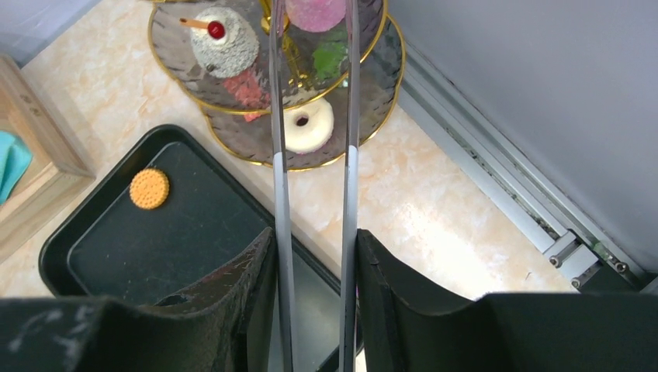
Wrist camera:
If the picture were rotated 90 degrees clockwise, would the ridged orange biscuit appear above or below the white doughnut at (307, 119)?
Above
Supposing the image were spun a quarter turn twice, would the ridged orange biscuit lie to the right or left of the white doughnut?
Right
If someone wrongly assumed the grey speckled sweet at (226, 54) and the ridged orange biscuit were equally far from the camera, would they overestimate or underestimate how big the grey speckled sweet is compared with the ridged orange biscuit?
Overestimate
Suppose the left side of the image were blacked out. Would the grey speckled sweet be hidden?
Yes
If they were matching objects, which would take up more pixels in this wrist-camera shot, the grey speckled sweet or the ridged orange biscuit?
The grey speckled sweet
